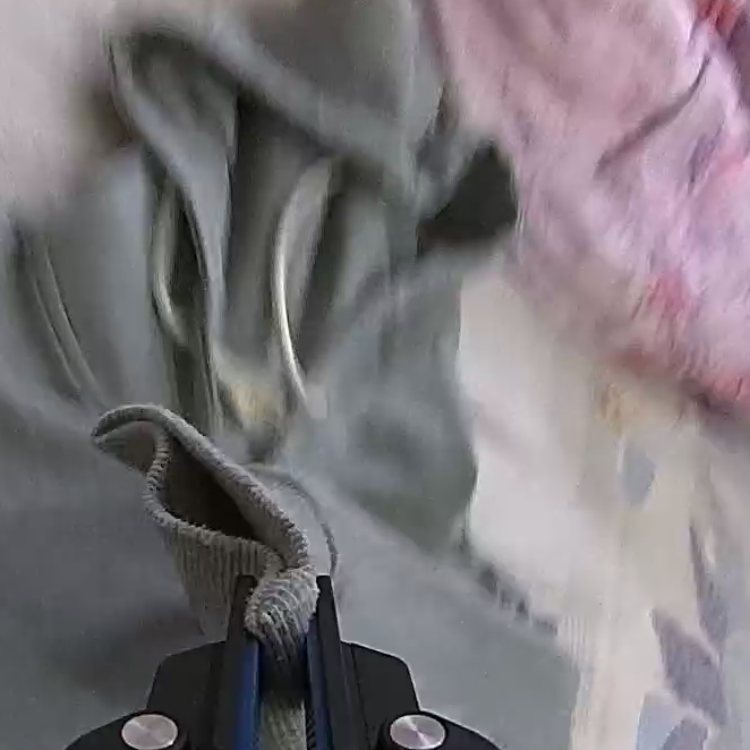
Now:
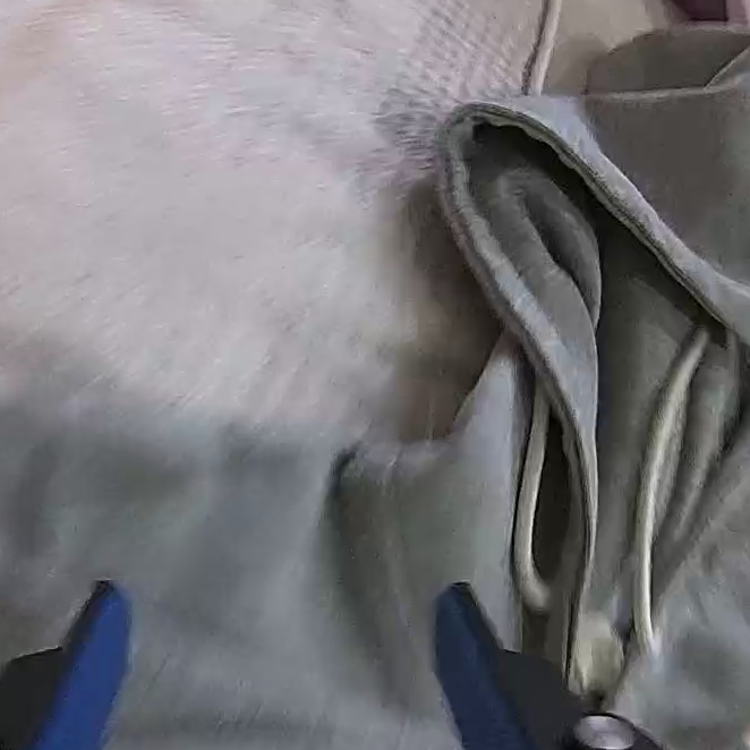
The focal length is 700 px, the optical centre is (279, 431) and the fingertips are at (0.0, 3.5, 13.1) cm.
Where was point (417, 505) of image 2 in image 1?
[66, 253]
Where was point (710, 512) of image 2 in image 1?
[366, 311]
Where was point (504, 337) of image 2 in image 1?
[146, 160]
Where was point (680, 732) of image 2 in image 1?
[375, 499]
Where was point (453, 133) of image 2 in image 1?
[118, 38]
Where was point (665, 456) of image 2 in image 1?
[294, 248]
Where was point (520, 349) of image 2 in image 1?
[155, 164]
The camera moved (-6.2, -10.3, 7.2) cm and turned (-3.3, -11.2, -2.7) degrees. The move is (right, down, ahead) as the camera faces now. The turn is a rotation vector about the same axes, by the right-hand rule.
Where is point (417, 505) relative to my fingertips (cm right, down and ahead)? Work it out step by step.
In image 1: (66, 253)
Lens distortion: noticeable, but triangulation still works here
Without the rotation = (66, 253) rotated by (3.3, 11.2, 2.7) degrees = (216, 210)
Parallax in y = 210 - 505 = -295 px
Pixels from centre = 210 - 431 = -221 px
Depth = (focal length * move down - pixels from centre * move ahead) / parallax = (700 * (-10.3) - (-221) * 7.2) / (-295) = (-7210 - (-1591.2)) / (-295) = -5618.8 / (-295) = 19.0 cm
Right of the camera = (x - centre x) * depth / focal length = (417 - 279) * 19.0 / 700 = 3.7 cm
Down from the camera = (y - centre y) * depth / focal length = (505 - 431) * 19.0 / 700 = 2.0 cm
From the fingertips = (right, down, depth) - fingertips = (3.7, 2.0, 19.0) - (0.0, 3.5, 13.1) = (3.7, -1.5, 5.9) cm
Between the fingers? no
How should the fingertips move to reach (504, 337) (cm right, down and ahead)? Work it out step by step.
In image 1: (146, 160)
Lens distortion: too large to triangulate
Depth ~ 19.9 cm
Right of the camera ~ 6.7 cm
Down from the camera ~ -2.8 cm
From the fingertips = (right, down, depth) - fingertips = (6.7, -2.8, 19.9) - (0.0, 3.5, 13.1) = (6.7, -6.3, 6.8) cm
Between the fingers? no
